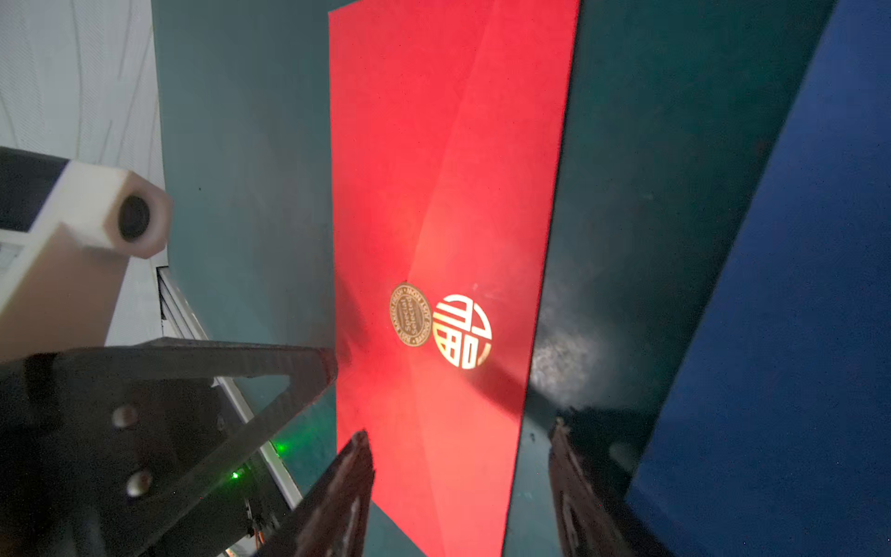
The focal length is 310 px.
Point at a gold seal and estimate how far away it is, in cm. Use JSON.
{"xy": [409, 306], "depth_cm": 12.8}
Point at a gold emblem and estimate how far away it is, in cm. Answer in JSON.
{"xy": [459, 339], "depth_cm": 11.5}
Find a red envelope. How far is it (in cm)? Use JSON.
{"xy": [450, 76], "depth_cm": 10.0}
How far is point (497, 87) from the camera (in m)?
0.091
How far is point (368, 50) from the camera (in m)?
0.120
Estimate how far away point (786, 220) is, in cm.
6.1
